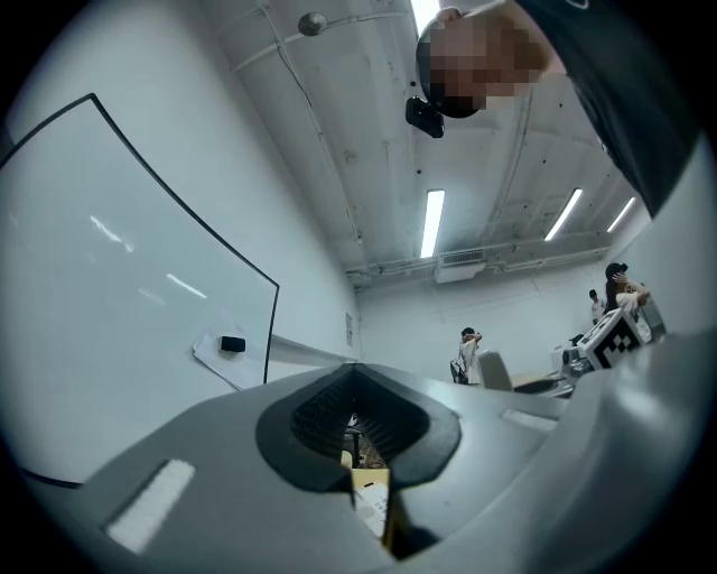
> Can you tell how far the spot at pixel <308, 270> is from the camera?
180.7 cm.
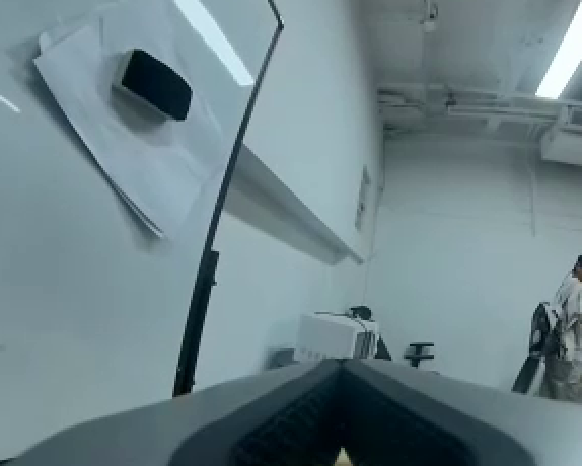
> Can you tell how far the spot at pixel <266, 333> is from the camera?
156.1 cm.
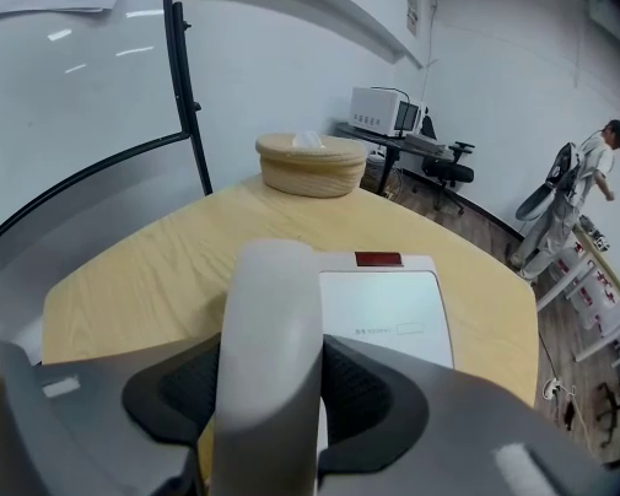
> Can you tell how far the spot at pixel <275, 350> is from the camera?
7.6 cm.
